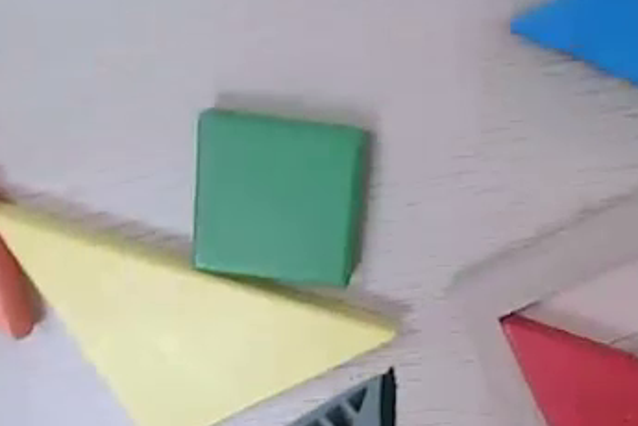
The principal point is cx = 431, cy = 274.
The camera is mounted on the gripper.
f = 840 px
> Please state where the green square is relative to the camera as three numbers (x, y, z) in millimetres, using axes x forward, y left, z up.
(177, 32, 19)
